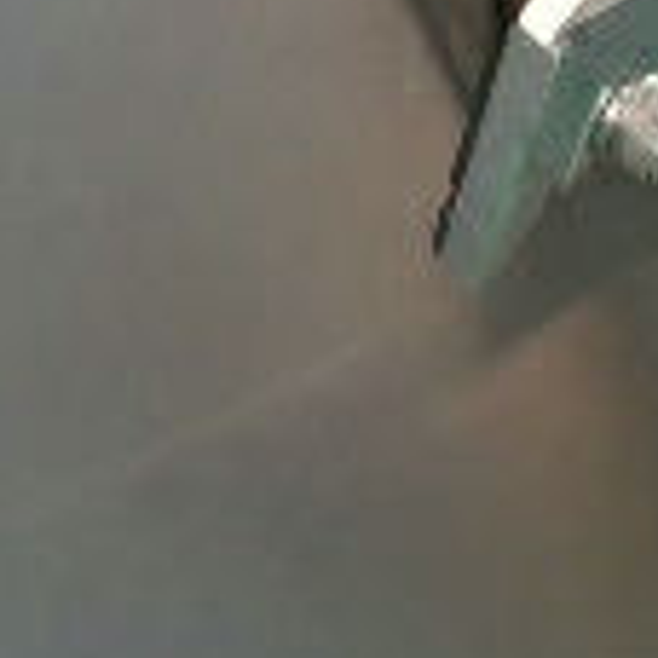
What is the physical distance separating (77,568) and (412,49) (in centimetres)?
14.5

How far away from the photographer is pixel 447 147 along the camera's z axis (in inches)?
10.01

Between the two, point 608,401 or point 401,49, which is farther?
point 401,49

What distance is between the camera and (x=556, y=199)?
24.2cm

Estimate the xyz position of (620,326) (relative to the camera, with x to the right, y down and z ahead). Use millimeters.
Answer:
(68, -1, 226)

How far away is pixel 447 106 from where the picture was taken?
0.851 feet

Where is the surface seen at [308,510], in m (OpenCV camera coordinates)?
(-0.005, 0.032, 0.218)

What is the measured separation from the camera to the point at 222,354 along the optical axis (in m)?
0.238

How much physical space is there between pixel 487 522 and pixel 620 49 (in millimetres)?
118

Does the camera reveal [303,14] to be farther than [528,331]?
Yes

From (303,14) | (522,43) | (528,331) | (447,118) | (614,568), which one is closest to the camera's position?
(522,43)

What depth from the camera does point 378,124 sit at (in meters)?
0.260

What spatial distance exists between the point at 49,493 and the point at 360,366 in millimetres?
83

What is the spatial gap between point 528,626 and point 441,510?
1.00 inches

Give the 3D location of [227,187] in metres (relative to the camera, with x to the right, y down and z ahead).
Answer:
(-0.029, -0.031, 0.259)

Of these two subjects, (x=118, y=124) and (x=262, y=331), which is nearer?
(x=262, y=331)

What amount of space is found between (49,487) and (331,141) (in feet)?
0.348

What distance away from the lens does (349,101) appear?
265 mm

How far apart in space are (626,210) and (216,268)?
0.349 feet

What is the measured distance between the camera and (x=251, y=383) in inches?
9.19

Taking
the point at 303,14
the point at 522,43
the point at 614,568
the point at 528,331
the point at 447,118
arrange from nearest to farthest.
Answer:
the point at 522,43 → the point at 614,568 → the point at 528,331 → the point at 447,118 → the point at 303,14

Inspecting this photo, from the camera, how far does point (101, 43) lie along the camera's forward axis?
0.291m

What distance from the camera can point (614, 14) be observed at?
4.21 inches
